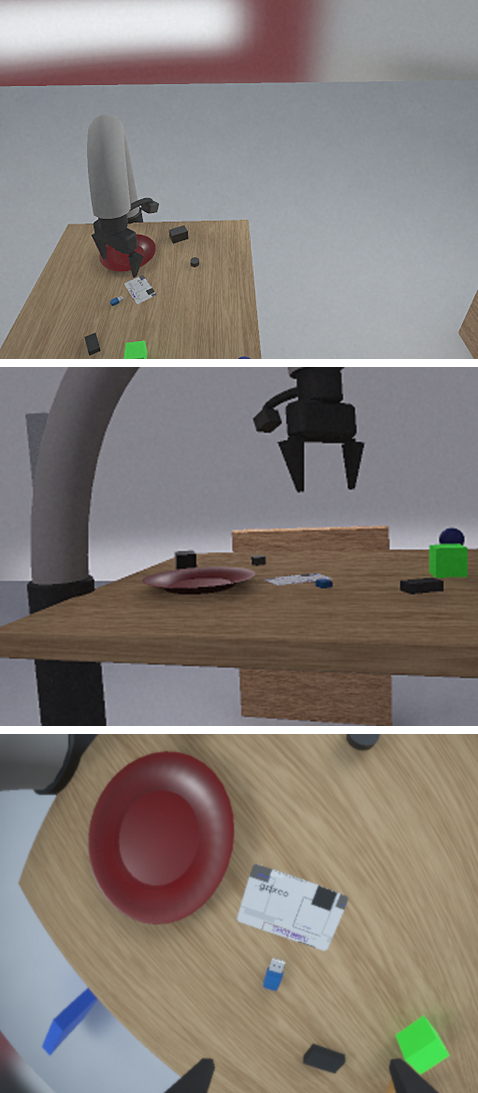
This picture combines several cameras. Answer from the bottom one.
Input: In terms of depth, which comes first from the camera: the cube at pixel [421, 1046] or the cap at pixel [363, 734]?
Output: The cap.
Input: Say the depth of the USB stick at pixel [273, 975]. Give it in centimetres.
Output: About 23.3 cm.
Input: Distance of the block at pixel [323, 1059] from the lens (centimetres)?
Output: About 24.5 cm.
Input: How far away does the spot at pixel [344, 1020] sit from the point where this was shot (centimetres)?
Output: About 23.9 cm.
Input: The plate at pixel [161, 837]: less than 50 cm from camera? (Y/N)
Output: Y.
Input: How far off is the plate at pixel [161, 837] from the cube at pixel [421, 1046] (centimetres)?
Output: About 32.3 cm.
